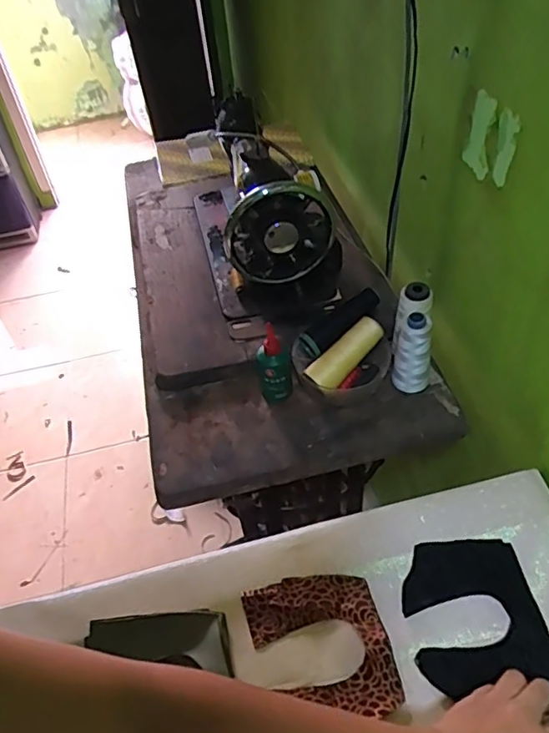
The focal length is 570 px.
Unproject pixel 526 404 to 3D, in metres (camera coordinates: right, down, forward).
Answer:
(0.292, 0.044, 0.663)

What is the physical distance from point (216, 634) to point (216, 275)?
1.810ft

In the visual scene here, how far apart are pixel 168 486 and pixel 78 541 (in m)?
0.936

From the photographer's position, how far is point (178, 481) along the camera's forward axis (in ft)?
2.269

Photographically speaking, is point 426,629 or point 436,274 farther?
point 436,274

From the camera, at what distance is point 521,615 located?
1.744 ft

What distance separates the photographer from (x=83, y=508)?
1554 mm

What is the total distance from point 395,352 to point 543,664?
35.9 centimetres

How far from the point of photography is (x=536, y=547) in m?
0.571

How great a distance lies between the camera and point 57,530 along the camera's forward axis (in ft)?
4.945

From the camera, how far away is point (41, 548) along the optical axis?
148.7 centimetres

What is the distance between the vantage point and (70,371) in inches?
77.46

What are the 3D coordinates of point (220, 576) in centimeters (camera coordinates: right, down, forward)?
(-5.5, 21.3, 57.8)

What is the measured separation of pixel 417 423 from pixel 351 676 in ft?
1.011

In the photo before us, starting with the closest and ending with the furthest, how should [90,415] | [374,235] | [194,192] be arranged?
[194,192]
[374,235]
[90,415]

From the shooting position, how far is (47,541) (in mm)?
1490

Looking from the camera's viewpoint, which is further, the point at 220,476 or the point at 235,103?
the point at 235,103

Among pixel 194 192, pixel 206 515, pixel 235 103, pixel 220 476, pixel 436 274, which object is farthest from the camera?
pixel 206 515

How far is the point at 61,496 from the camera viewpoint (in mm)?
1602

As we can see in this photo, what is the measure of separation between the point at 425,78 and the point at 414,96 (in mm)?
27

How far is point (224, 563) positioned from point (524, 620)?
11.45 inches

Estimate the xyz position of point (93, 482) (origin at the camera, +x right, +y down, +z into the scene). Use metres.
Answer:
(-0.511, 0.328, 1.607)

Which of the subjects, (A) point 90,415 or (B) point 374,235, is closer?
(B) point 374,235
